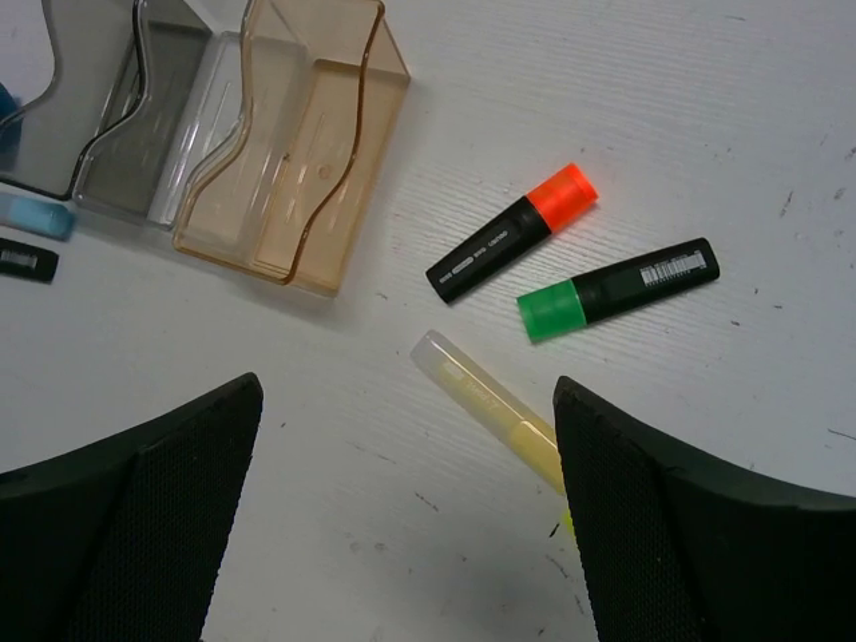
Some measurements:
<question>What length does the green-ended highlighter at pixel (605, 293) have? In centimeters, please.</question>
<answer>Judging from the image, the green-ended highlighter at pixel (605, 293) is about 10.4cm long.</answer>
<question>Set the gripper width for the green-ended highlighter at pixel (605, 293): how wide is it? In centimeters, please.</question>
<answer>The green-ended highlighter at pixel (605, 293) measures 2.6cm across.</answer>
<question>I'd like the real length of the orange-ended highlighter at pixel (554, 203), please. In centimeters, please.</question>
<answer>Taking its longest dimension, the orange-ended highlighter at pixel (554, 203) measures about 10.3cm.</answer>
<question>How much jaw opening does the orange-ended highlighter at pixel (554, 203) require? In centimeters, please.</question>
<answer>Measured across, the orange-ended highlighter at pixel (554, 203) comes to 2.5cm.</answer>
